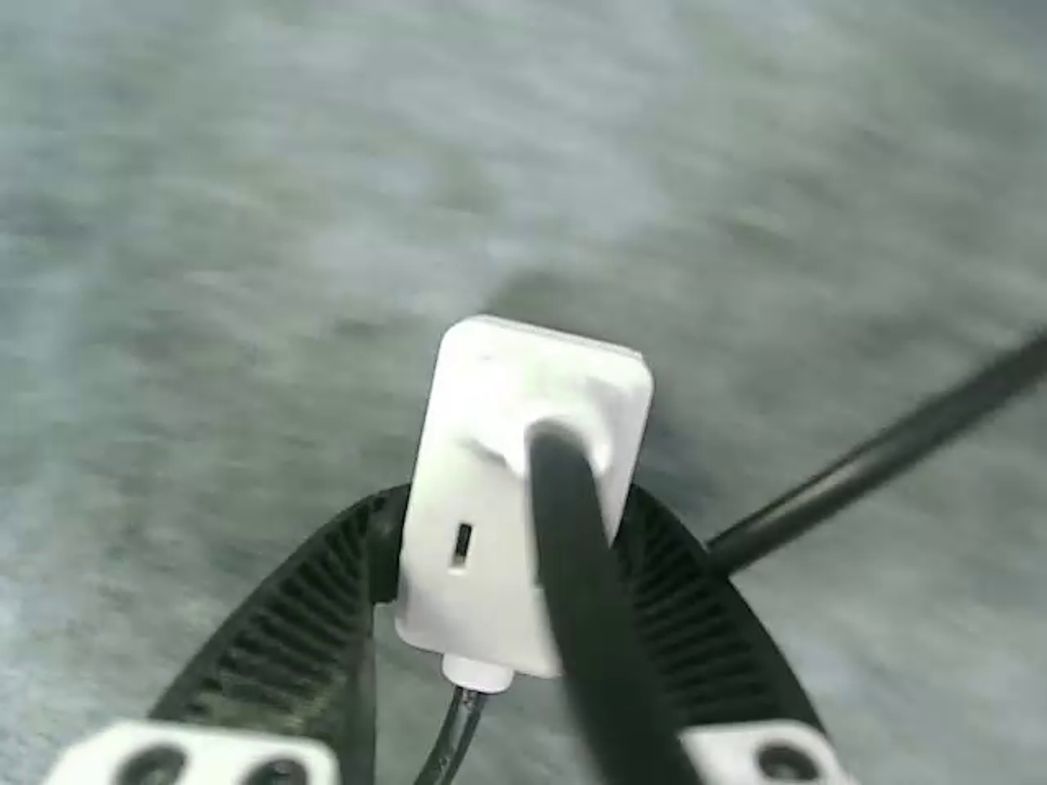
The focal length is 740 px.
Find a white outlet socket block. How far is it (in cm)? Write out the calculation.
Pixel: (493, 475)
Edges: (472, 687), (555, 331)
Size in the image = sqrt((555 - 472)^2 + (687 - 331)^2) = 366 px
Real size ≈ 5.9 cm
Distance from the camera = focal length * real size / size in the image = 740 * 5.9 / 366 = 11.9 cm
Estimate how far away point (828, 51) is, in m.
0.129
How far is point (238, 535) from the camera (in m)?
0.154
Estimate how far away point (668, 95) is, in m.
0.133
